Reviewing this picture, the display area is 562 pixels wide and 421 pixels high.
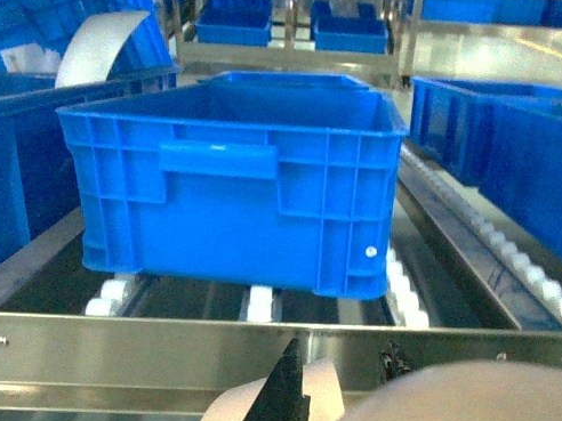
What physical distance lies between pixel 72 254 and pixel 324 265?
10.62 inches

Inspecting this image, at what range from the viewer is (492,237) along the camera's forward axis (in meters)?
0.62

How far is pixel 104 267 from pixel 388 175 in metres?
0.29

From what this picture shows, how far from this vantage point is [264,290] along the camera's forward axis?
1.477 feet

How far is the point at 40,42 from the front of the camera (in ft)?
2.72

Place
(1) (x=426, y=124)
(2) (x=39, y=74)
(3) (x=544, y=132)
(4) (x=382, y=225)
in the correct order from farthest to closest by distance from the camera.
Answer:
(1) (x=426, y=124)
(2) (x=39, y=74)
(3) (x=544, y=132)
(4) (x=382, y=225)

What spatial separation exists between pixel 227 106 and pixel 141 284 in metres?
0.45

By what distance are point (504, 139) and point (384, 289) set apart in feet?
1.43

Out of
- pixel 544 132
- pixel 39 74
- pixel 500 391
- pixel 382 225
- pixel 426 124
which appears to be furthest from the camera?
pixel 426 124

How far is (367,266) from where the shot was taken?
42.2 centimetres

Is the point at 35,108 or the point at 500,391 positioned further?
the point at 35,108

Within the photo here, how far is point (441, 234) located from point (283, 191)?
265 mm

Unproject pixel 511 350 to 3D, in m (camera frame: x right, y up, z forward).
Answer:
(0.192, -0.117, 0.365)

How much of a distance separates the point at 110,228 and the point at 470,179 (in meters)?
0.65

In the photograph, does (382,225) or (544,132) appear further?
(544,132)

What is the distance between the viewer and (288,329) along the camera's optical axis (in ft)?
1.19

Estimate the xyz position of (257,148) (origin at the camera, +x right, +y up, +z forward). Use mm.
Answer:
(-18, 50, 382)

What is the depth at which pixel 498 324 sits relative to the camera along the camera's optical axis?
403mm

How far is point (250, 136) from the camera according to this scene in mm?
388

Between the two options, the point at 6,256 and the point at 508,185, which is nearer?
the point at 6,256

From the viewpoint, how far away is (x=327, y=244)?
0.42m

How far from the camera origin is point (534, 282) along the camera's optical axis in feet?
1.67

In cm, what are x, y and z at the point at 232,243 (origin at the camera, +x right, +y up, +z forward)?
(-4.5, -3.2, 43.5)
